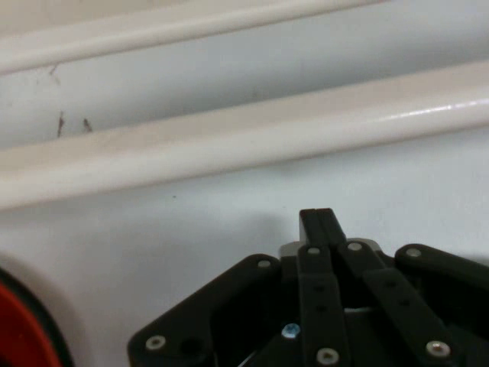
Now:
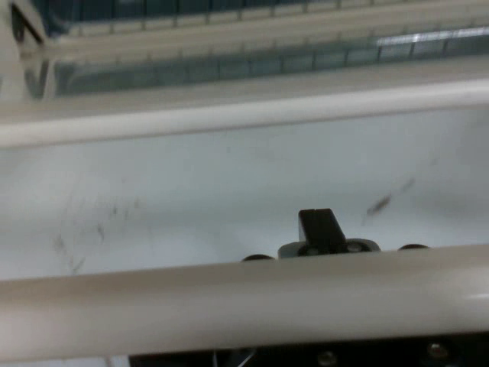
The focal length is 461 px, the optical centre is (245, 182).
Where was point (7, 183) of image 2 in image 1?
out of view
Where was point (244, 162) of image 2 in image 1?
out of view
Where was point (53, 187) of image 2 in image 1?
out of view
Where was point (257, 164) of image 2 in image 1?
out of view
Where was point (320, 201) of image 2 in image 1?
out of view
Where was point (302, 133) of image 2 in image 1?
out of view
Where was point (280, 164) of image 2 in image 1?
out of view
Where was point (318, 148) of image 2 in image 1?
out of view
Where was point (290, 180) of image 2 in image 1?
out of view
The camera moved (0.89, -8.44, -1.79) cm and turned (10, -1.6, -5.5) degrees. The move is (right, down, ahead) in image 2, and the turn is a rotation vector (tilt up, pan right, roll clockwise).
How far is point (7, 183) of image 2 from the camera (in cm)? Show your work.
Same point in image 1: out of view, so can't triangulate
Estimated depth ≈ 31.2 cm
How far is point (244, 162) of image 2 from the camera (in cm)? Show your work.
Same point in image 1: out of view, so can't triangulate
Estimated depth ≈ 30.5 cm
